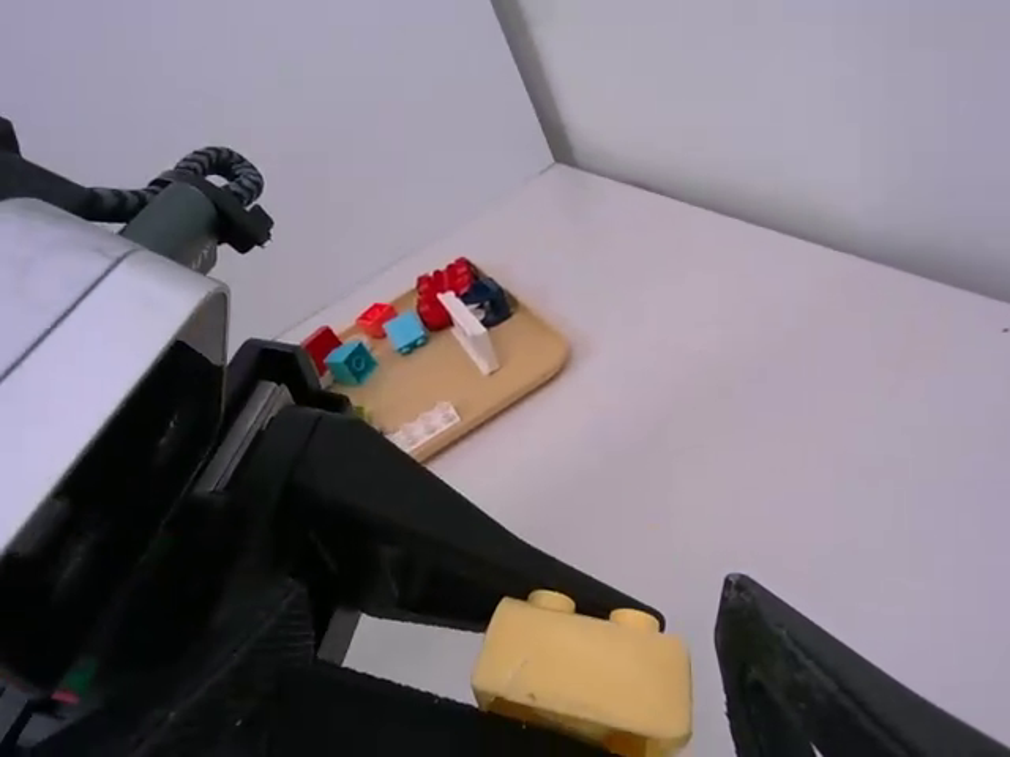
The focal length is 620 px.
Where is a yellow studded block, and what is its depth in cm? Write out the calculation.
Position in the image: (586, 671)
Opposite edges: (484, 634), (691, 703)
Apparent size = sqrt((691 - 484)^2 + (703 - 634)^2) = 218 px
Real size: about 3.3 cm
Distance from the camera = focal length * real size / apparent size = 620 * 3.3 / 218 = 9.4 cm
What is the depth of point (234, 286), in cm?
70.6
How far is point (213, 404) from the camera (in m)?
0.099
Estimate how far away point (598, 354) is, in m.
0.478
